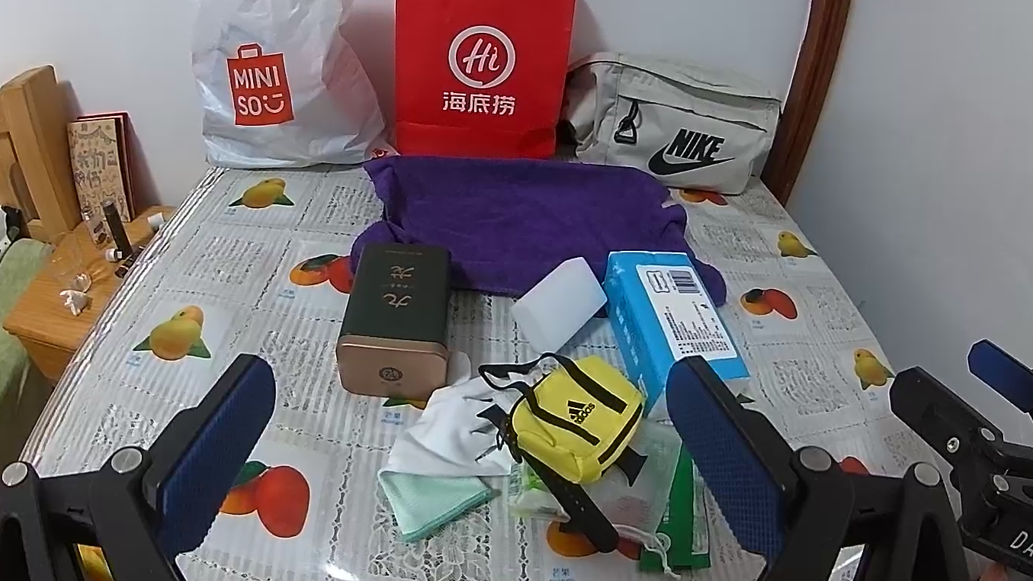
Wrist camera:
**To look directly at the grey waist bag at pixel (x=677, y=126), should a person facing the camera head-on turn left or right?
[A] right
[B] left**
B

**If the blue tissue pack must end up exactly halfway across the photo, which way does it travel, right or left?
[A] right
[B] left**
B

